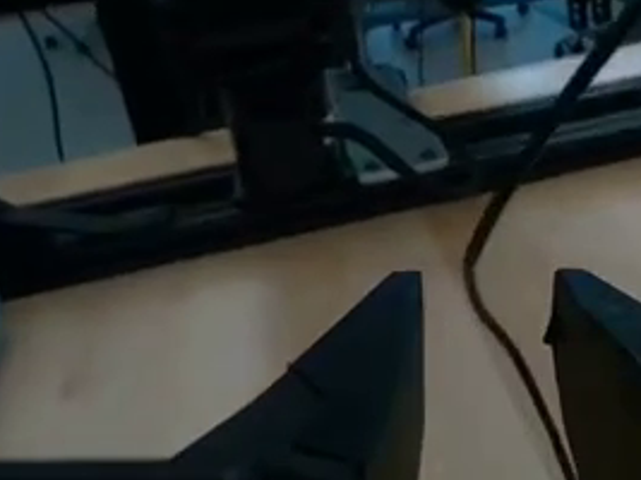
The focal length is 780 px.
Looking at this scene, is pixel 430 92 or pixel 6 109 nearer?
pixel 430 92

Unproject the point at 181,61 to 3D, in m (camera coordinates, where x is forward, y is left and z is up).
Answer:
(0.373, 0.065, 0.085)

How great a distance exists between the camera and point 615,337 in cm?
7.9

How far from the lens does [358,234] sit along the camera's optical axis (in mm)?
406

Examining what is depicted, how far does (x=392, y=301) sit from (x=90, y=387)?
0.271m

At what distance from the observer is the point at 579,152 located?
418 mm

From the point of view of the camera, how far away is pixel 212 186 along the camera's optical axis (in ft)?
1.483

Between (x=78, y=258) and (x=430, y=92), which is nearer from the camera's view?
(x=78, y=258)

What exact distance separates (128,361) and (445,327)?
0.444 feet

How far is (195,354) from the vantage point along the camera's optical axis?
1.126 ft

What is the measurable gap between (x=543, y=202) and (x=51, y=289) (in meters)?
0.255

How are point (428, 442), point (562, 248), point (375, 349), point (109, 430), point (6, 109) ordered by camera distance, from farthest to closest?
point (6, 109)
point (562, 248)
point (109, 430)
point (428, 442)
point (375, 349)

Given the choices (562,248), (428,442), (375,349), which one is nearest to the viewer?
(375,349)

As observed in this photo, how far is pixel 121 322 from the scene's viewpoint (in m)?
0.375

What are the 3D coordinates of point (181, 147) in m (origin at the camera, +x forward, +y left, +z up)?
(0.555, 0.096, 0.065)

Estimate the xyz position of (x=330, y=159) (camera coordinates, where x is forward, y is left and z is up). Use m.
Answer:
(0.413, -0.006, 0.043)

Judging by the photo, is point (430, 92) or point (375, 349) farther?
point (430, 92)

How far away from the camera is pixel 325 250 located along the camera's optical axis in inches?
15.68

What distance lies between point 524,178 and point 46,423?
25.8 cm

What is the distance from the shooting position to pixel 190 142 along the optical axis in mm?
557

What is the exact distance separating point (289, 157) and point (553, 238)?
14.0cm

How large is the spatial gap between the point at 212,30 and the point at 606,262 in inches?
8.17

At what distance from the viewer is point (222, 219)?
413mm
